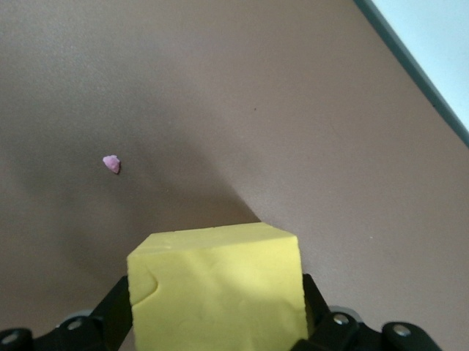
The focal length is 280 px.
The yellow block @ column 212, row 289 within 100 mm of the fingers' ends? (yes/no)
yes

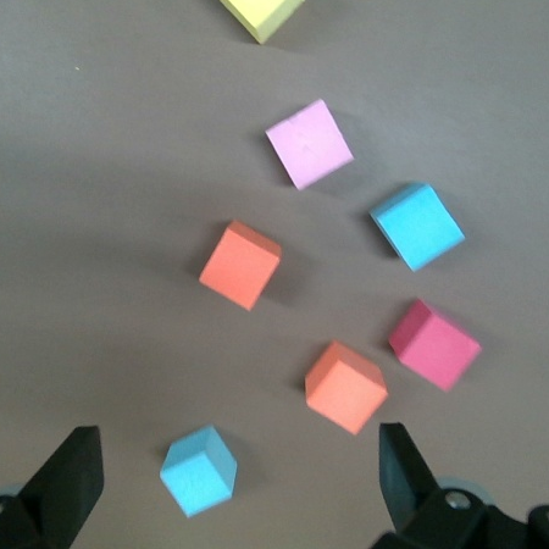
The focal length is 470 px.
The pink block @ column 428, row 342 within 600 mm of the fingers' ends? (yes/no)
yes

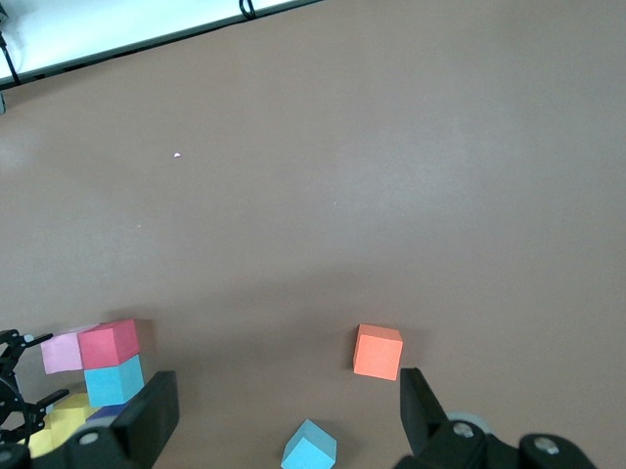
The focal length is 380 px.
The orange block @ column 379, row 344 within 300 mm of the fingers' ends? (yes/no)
no

